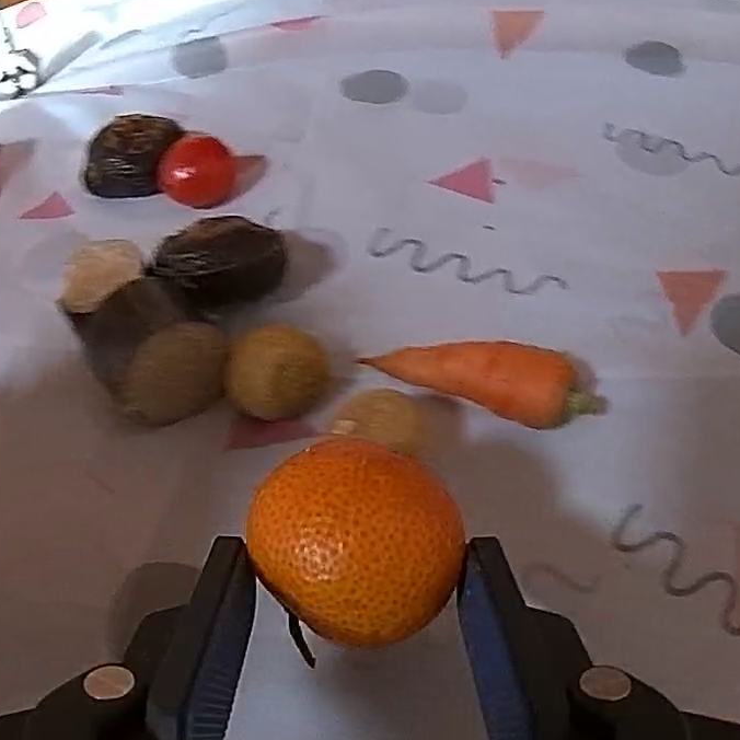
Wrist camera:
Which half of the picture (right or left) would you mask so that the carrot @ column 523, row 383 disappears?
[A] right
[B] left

A

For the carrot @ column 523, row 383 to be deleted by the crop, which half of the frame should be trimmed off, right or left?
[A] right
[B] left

A

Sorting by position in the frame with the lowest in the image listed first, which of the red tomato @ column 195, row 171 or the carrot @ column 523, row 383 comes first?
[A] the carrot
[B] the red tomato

A

